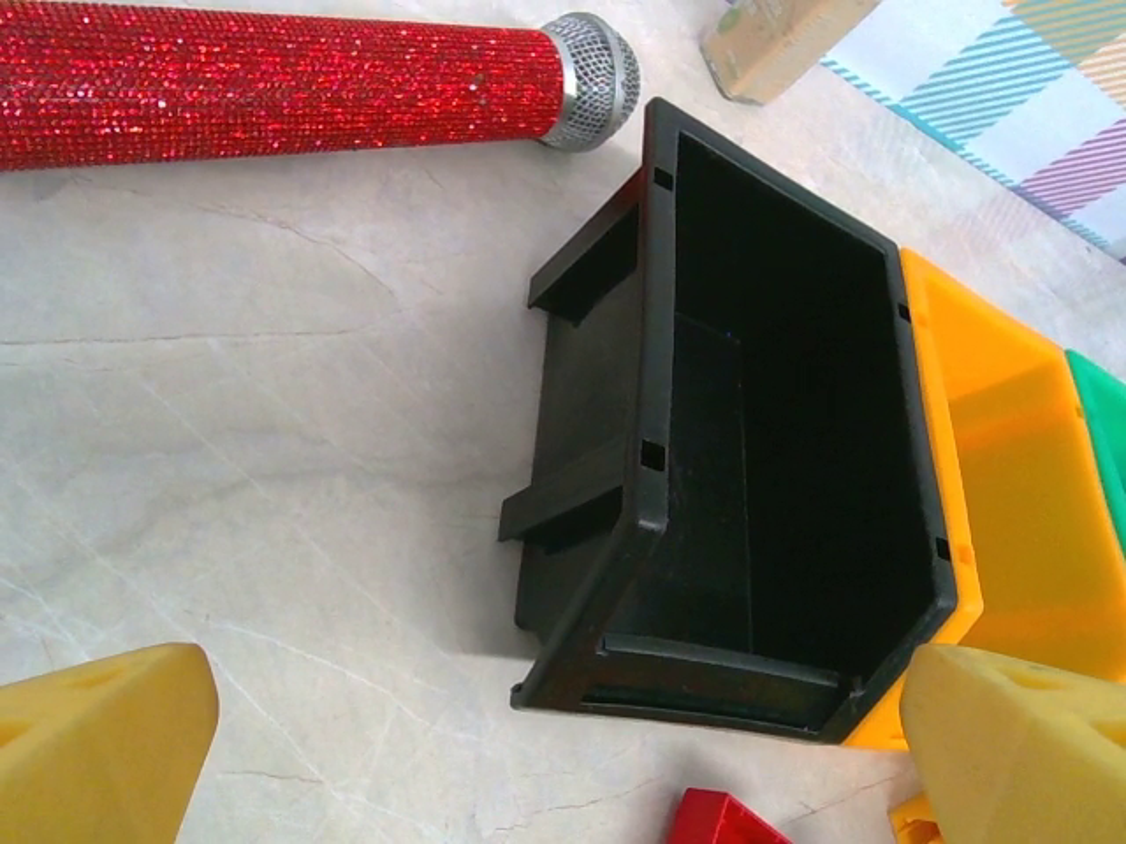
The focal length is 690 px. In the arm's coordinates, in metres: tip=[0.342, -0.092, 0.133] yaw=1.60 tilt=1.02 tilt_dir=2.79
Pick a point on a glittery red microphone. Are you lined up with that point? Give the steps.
Glittery red microphone: pixel (102, 83)
Going straight down, the gripper lands at: (328, 723)
Error right in the picture ≈ -0.088 m
Error up in the picture ≈ 0.144 m
Picture right, in the arm's axes = (cos(yaw), sin(yaw)) = (cos(1.60), sin(1.60)) = (-0.029, 1.000)
Picture up, in the arm's axes = (-sin(yaw), cos(yaw)) = (-1.000, -0.029)
Move = error right × picture right + error up × picture up = -0.088 × (-0.029, 1.000) + 0.144 × (-1.000, -0.029) = (-0.141, -0.092) m
New position = tip + move = (0.342, -0.092) + (-0.141, -0.092) = (0.201, -0.184) m
Distance to move = √((-0.141)² + (-0.092)²) = 0.168 m
Lined up (within 0.02 m)? 0.168 ≥ 0.02, so no
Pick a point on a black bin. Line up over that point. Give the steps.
Black bin: pixel (729, 523)
Going straight down, the gripper lands at: (328, 723)
Error right in the picture ≈ 0.145 m
Error up in the picture ≈ 0.077 m
Picture right, in the arm's axes = (cos(yaw), sin(yaw)) = (cos(1.60), sin(1.60)) = (-0.029, 1.000)
Picture up, in the arm's axes = (-sin(yaw), cos(yaw)) = (-1.000, -0.029)
Move = error right × picture right + error up × picture up = 0.145 × (-0.029, 1.000) + 0.077 × (-1.000, -0.029) = (-0.081, 0.143) m
New position = tip + move = (0.342, -0.092) + (-0.081, 0.143) = (0.261, 0.051) m
Distance to move = √((-0.081)² + 0.143²) = 0.164 m
Lined up before the move (within 0.02 m)? 0.164 ≥ 0.02, so no
